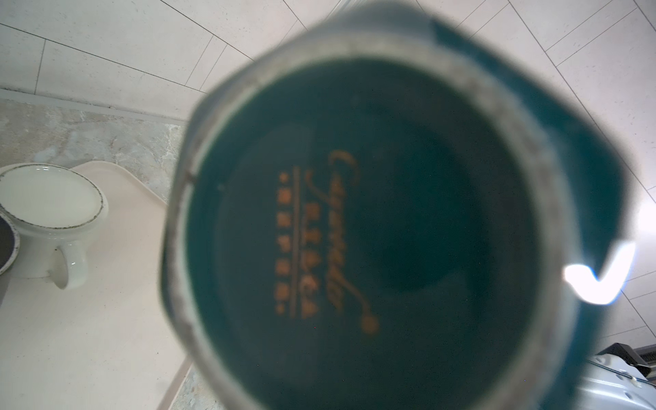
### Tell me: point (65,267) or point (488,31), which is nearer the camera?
point (65,267)

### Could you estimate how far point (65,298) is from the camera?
24.8 cm

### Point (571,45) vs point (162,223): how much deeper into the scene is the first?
9.7 cm

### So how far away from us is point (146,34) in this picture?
38.4 cm

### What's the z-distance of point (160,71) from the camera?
44.8 cm

